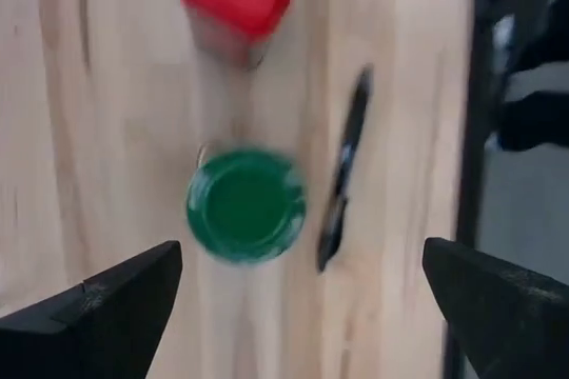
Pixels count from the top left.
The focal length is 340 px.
[request] Quick one: fingertip distance to the green-lidded jar at x=246, y=205?
[reply] 2.9 centimetres
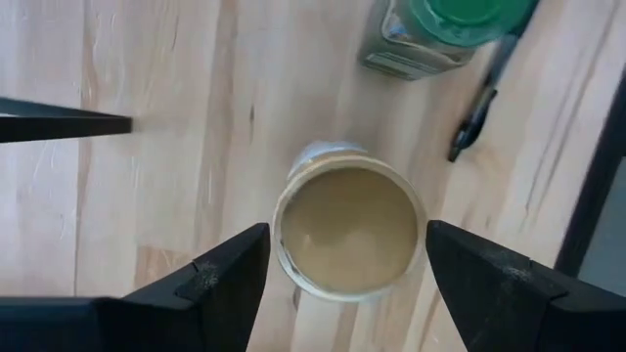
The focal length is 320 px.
[request] Quick one: fingertip distance to the tan-topped jar at x=348, y=231?
[reply] 1.7 centimetres
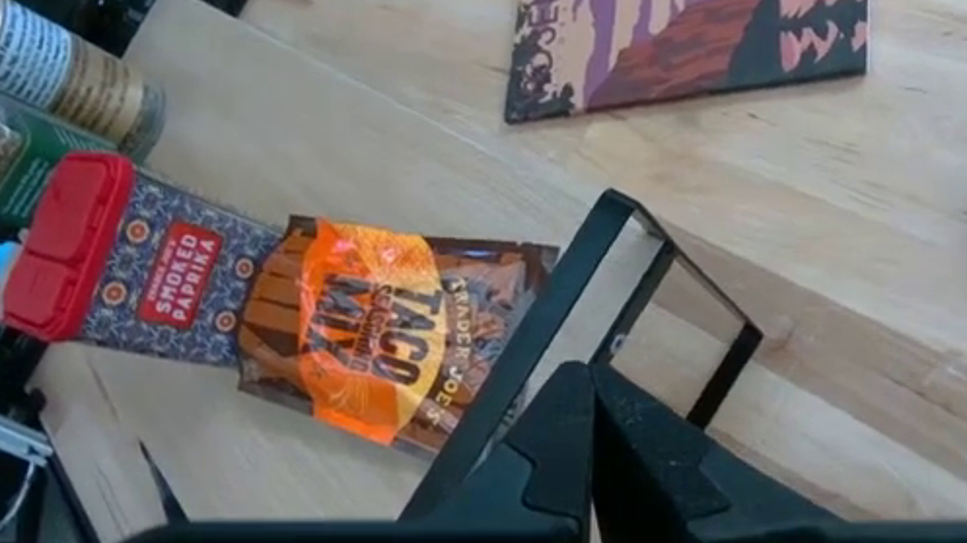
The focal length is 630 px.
[request] Quick one: fingertip distance to the brown-orange packet at x=392, y=345?
[reply] 12.7 centimetres
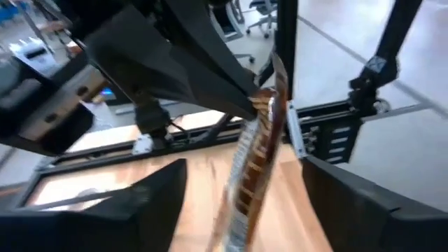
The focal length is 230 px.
[request] Quick one: fingertip distance to the packet at x=253, y=161?
[reply] 1.0 centimetres
